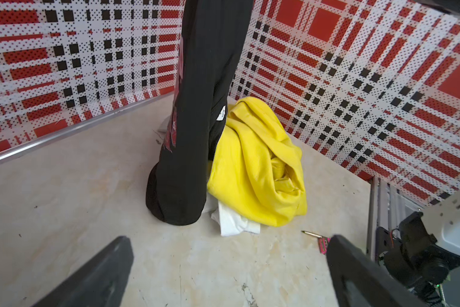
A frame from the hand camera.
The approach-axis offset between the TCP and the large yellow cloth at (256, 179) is 26.2 centimeters.
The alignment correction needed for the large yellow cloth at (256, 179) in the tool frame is 5.8 centimeters right and 17.6 centimeters down.
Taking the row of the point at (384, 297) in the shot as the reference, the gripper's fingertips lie above it.
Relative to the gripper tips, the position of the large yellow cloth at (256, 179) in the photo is higher.
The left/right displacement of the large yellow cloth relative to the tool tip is 5.8 centimeters right.
